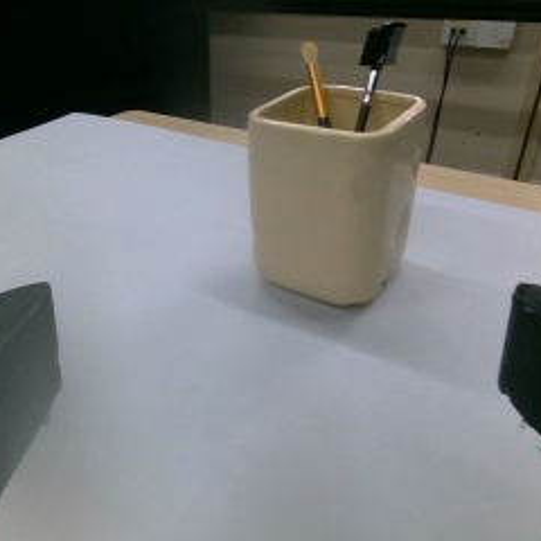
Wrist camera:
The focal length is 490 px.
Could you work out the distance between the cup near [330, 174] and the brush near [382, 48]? Best guess: 0.097 metres.
